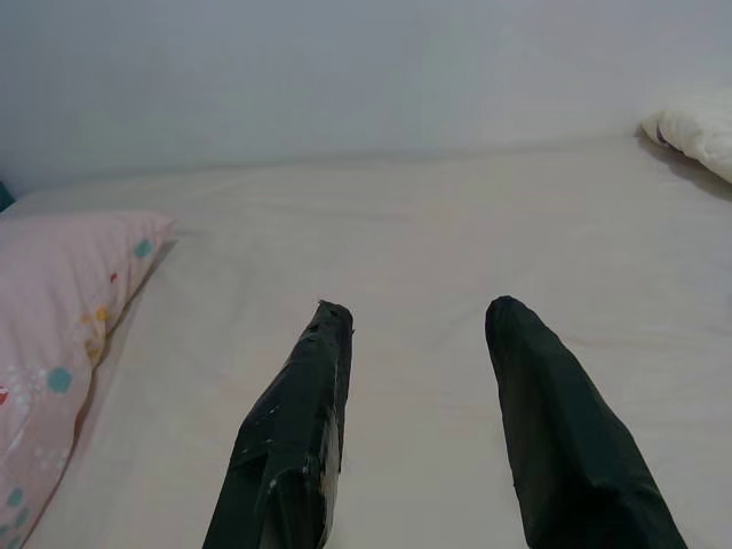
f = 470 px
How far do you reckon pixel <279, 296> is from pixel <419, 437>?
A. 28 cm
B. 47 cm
A
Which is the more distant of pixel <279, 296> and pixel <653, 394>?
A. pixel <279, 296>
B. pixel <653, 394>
A
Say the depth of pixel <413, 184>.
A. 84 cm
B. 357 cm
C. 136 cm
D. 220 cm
A
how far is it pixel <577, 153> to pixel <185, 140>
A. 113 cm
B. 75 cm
B
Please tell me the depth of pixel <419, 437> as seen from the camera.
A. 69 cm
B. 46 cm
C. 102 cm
B
